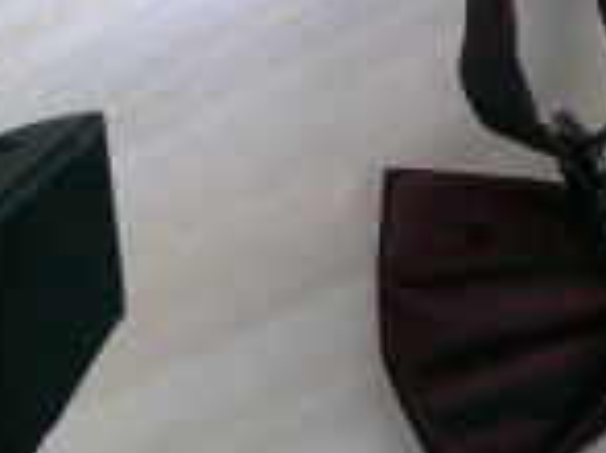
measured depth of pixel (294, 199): 163 mm
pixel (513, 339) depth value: 143 mm
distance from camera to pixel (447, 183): 154 mm
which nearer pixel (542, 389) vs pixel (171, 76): Pixel (542, 389)
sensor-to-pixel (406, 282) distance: 149 mm
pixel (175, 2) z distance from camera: 166 mm
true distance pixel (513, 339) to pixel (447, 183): 29 mm
